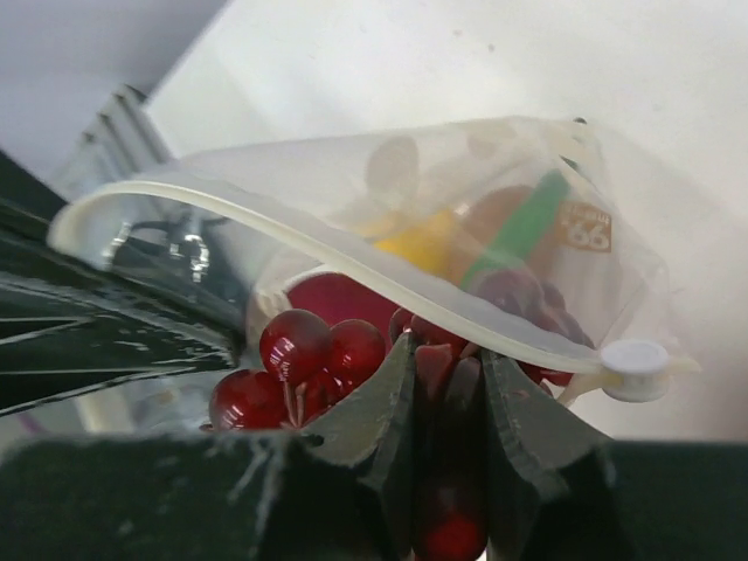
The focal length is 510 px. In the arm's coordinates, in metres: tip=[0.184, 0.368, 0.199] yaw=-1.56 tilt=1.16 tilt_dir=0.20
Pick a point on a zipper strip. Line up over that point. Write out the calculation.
Zipper strip: pixel (346, 263)
Where the gripper would land: (563, 372)
Gap right in the picture ≈ -0.010 m
Gap up in the picture ≈ 0.015 m
Picture right, in the arm's axes = (cos(yaw), sin(yaw)) = (cos(-1.56), sin(-1.56)) = (0.011, -1.000)
Picture up, in the arm's axes = (-sin(yaw), cos(yaw)) = (1.000, 0.011)
Move = gap right × picture right + gap up × picture up = -0.010 × (0.011, -1.000) + 0.015 × (1.000, 0.011) = (0.015, 0.010) m
Goal = tip + move = (0.184, 0.368) + (0.015, 0.010) = (0.199, 0.378) m
Length of the move = √(0.015² + 0.010²) = 0.018 m
Lined up already (within 0.02 m)? 0.018 < 0.02, so yes
